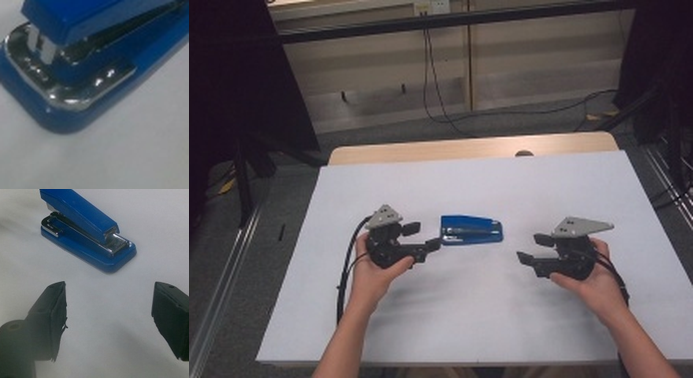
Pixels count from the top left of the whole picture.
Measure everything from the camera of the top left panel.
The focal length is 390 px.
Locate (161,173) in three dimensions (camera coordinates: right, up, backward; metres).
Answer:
(0.029, -0.034, -0.177)

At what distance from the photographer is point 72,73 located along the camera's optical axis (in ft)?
0.565

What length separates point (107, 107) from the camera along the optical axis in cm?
18.7

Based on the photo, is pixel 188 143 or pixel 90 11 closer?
pixel 90 11

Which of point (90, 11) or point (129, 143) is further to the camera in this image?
point (129, 143)

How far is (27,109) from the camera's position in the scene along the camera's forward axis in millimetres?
176

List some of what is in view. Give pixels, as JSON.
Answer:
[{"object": "stapler", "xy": [102, 38]}]

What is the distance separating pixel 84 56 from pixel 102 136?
0.124ft

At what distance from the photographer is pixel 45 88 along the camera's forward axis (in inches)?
6.66

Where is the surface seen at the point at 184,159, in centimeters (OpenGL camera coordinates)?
(4.1, -2.9, -18.4)

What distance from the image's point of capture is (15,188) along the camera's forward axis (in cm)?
15.7

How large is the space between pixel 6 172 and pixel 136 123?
65 millimetres

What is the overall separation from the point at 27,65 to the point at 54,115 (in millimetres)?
25

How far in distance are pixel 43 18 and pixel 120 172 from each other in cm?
7.4

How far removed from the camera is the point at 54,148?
0.171 metres

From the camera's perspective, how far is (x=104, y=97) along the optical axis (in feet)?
0.595

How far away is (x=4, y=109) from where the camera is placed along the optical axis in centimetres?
17.6
